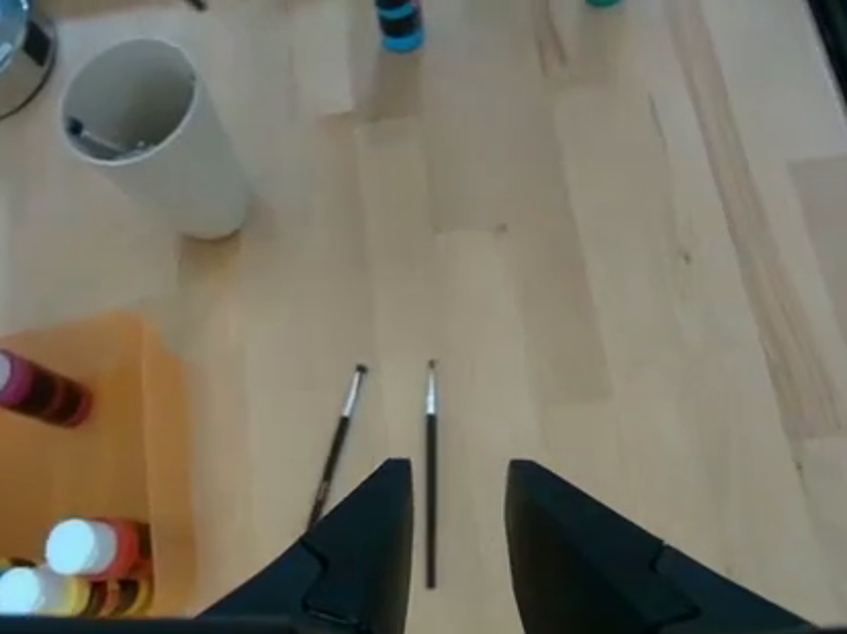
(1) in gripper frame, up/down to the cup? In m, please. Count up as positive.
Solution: +0.063
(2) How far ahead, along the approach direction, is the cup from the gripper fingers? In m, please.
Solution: 0.347
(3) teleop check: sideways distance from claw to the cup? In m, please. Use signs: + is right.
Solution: -0.172
